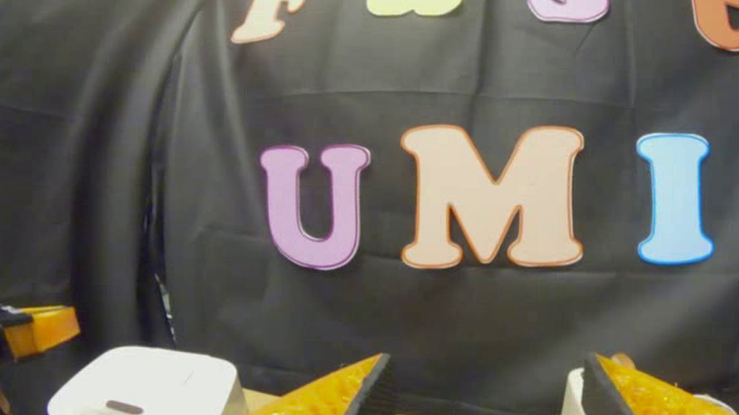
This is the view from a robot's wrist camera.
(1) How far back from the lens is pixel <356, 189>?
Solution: Somewhere near 79.1 cm.
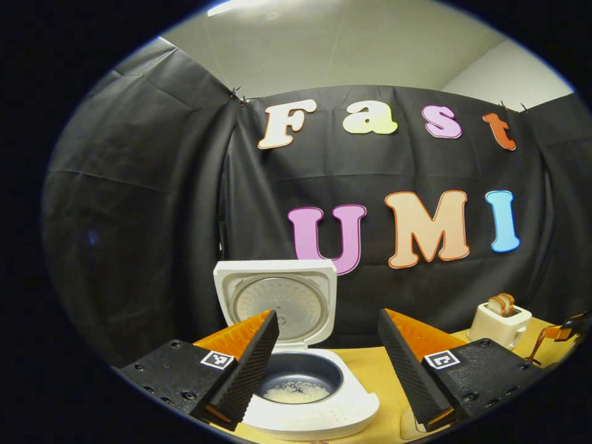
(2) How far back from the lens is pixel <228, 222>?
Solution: Somewhere near 77.7 cm.
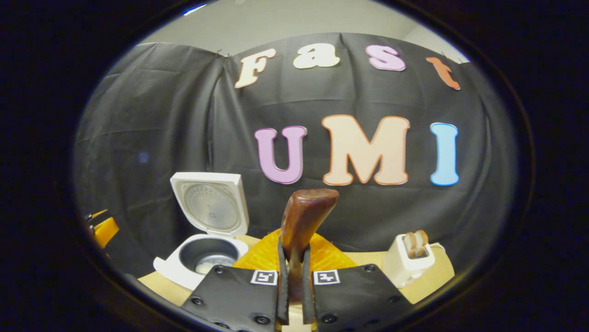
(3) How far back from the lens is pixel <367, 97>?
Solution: Somewhere near 50.6 cm.
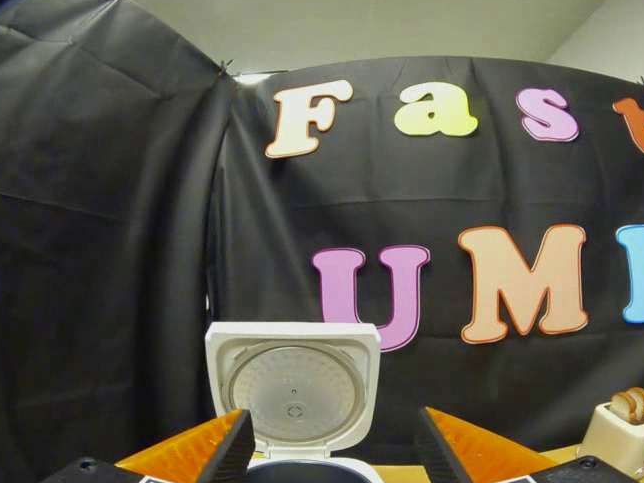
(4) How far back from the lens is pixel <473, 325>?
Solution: Somewhere near 64.2 cm.
